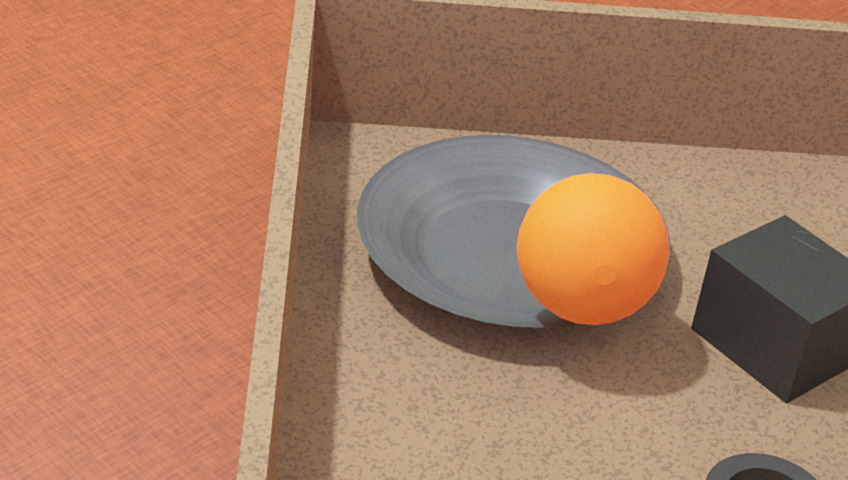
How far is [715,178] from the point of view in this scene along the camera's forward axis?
2.455 feet

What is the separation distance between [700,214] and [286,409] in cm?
24.0

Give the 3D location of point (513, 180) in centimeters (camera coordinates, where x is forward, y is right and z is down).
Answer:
(71.6, 4.3, -2.8)

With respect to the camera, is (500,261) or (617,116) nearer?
(500,261)

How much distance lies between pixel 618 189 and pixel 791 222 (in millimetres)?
98

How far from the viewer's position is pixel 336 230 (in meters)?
0.689

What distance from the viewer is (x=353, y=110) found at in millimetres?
755

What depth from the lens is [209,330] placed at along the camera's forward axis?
2.074 ft

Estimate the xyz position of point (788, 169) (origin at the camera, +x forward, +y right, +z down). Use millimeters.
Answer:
(760, 184, -36)

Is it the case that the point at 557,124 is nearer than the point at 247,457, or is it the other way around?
the point at 247,457

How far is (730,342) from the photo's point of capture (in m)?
0.638

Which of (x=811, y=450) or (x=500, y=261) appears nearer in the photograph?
(x=811, y=450)

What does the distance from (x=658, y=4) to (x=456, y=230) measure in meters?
0.273

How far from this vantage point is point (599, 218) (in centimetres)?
58.5

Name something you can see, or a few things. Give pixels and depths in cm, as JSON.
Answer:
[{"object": "block", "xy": [777, 307], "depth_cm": 60.8}]

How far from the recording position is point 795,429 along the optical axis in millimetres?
611

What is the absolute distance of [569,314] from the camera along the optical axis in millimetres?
601

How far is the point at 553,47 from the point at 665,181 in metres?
0.086
